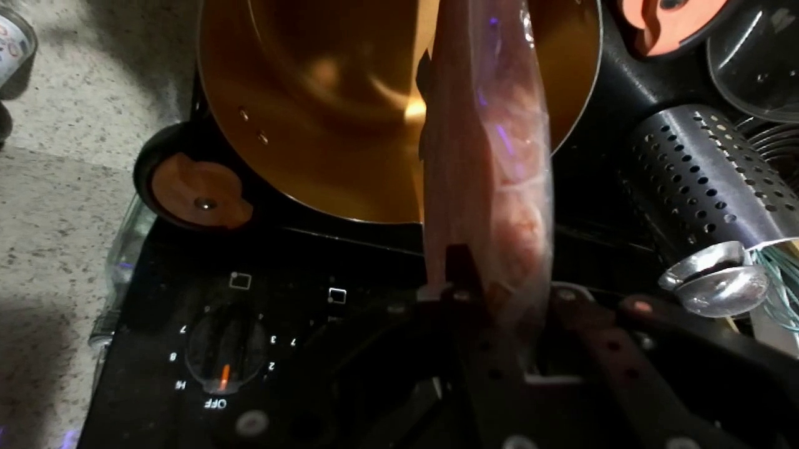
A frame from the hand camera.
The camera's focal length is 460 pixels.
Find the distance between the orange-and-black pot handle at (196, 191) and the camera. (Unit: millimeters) Approximately 274 mm.
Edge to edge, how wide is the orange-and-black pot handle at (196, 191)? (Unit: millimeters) Around 54 mm, I'd say.
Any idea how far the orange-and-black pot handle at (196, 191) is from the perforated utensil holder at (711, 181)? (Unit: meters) ~0.408 m
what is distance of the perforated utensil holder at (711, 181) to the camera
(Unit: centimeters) It's roughly 39.5 cm from the lens.
